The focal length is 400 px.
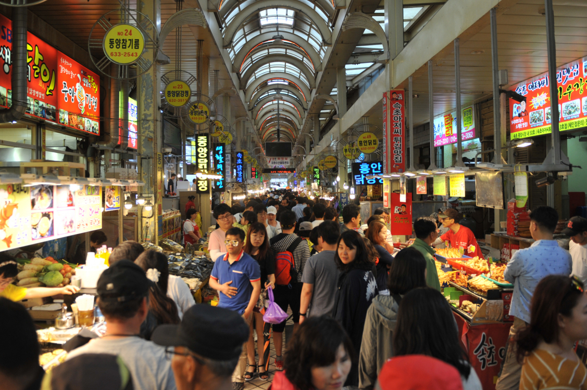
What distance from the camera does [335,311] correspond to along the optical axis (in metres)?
3.23

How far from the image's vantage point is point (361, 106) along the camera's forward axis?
12.7 metres

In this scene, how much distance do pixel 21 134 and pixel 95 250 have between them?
12.8 ft

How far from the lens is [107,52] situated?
521 cm

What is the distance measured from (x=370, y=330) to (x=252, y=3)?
1463 cm

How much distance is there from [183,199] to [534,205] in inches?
400

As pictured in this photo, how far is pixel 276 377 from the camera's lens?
5.74 feet

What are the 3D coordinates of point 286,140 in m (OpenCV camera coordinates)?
(-1.07, -8.38, 60.39)

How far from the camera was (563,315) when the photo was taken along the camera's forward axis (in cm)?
197

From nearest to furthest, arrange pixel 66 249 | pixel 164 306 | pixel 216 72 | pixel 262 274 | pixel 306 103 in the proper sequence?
pixel 164 306
pixel 262 274
pixel 66 249
pixel 216 72
pixel 306 103

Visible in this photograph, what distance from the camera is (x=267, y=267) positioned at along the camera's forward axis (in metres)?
4.45

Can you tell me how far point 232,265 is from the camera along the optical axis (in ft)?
13.3

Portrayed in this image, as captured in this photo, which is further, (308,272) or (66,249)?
(66,249)

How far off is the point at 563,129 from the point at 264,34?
14.5m

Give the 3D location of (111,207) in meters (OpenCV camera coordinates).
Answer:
(-2.44, 0.17, 5.24)

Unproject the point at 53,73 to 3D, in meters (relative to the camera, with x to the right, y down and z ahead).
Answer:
(-5.11, -2.59, 8.31)

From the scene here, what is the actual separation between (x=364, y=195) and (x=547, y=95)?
728 centimetres

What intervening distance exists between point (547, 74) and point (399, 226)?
162 inches

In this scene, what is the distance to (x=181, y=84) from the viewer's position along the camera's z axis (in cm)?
888

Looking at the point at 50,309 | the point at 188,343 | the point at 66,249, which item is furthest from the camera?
the point at 66,249

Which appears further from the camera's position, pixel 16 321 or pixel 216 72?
pixel 216 72

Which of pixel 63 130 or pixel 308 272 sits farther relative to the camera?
pixel 63 130

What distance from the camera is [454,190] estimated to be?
252 inches
